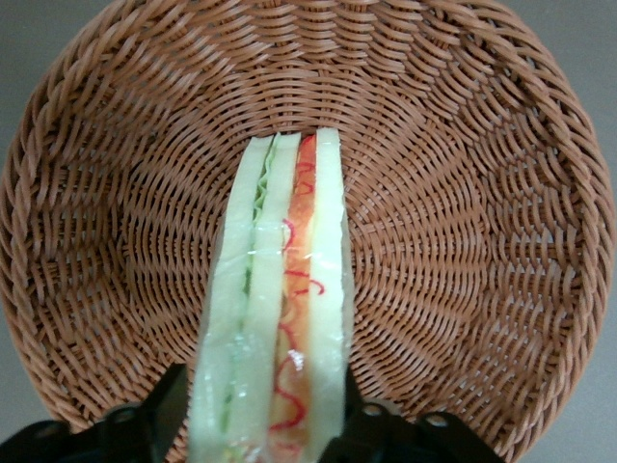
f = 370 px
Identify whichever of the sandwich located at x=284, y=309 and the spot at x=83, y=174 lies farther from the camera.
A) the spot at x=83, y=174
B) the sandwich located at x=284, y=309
A
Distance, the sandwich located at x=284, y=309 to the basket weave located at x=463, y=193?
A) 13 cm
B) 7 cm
A
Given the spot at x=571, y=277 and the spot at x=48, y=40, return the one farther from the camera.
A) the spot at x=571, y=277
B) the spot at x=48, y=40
B
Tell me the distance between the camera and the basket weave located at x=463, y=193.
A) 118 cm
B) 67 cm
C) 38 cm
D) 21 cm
D
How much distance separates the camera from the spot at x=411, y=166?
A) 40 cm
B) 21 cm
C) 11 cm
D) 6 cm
B
